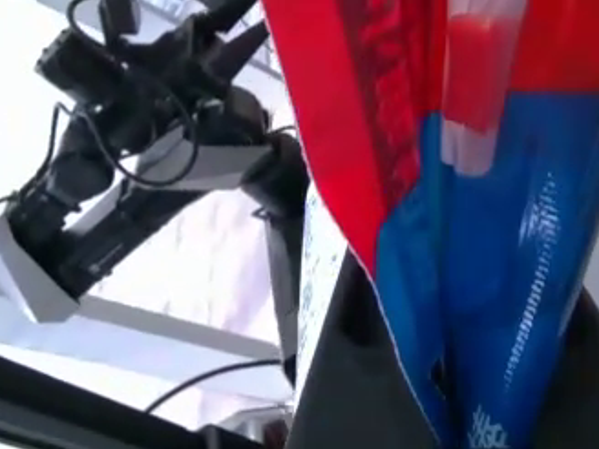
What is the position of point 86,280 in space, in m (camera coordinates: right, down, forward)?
(-0.240, 0.063, 0.731)

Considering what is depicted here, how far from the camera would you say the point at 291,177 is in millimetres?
677

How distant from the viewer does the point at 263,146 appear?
2.174 ft

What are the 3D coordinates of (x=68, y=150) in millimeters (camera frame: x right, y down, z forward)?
(-231, -77, 644)

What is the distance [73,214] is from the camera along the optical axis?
72.0 cm

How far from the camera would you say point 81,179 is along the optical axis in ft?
2.152

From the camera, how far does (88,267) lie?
74.0 centimetres

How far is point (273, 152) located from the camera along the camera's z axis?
664mm

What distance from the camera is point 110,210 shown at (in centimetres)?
68.8

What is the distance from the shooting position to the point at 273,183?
670 mm

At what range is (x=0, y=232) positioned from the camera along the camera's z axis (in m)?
0.689

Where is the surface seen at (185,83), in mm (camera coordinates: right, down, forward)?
(-109, -140, 600)
